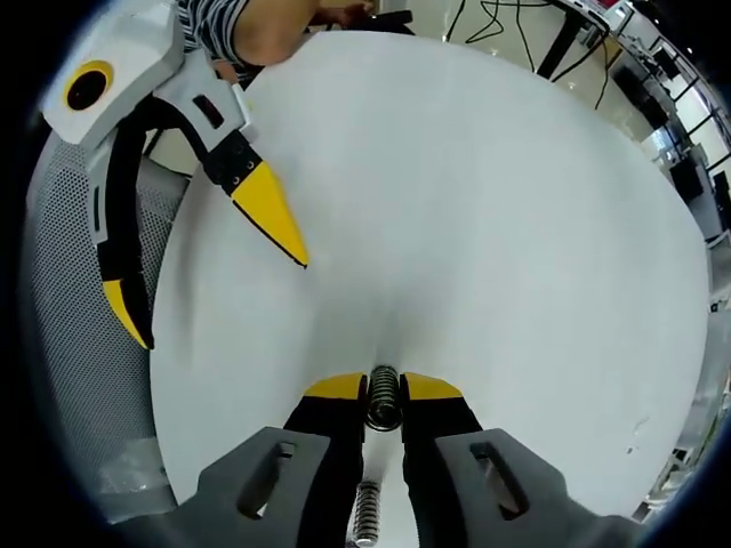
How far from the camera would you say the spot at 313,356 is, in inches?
I'd say 5.5 in.
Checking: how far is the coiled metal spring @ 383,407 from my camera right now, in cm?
Approximately 8.9 cm.
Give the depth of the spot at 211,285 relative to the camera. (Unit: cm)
About 14.8 cm.
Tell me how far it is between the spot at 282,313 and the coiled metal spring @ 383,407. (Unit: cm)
Best guess: 8.8 cm.
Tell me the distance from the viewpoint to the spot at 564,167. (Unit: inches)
Maybe 6.4 in.
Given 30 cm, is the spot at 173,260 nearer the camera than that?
Yes
